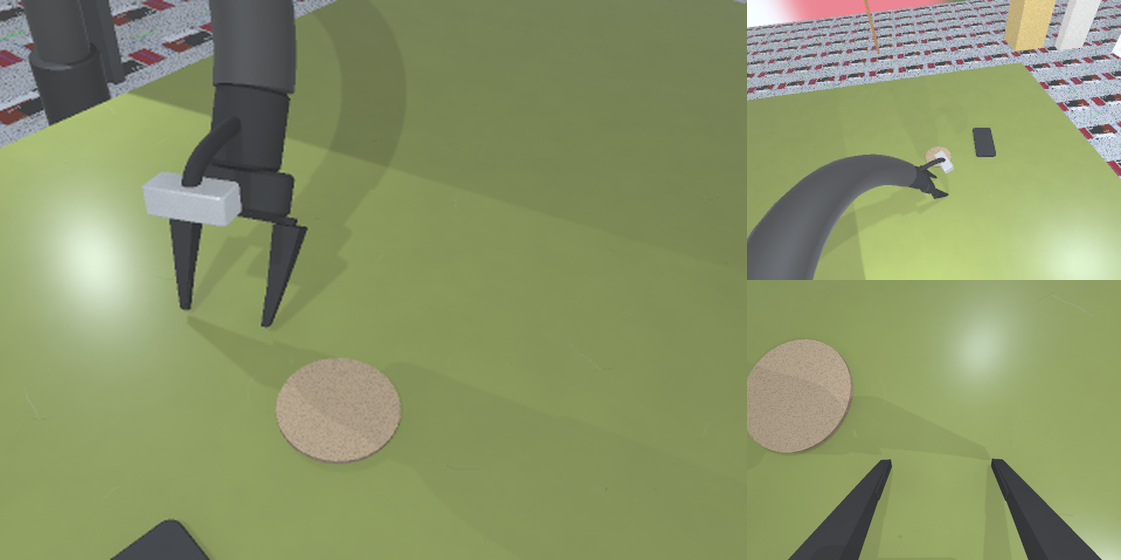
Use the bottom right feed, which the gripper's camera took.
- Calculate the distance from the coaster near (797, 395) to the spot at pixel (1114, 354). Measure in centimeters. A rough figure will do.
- 25 centimeters.
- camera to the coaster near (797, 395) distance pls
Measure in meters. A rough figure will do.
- 0.14 meters.
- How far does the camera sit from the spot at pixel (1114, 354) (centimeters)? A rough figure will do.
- 12 centimeters.
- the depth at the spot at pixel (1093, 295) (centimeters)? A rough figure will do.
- 13 centimeters.
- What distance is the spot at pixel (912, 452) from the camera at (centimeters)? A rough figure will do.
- 12 centimeters.
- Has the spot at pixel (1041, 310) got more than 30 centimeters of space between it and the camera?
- No.
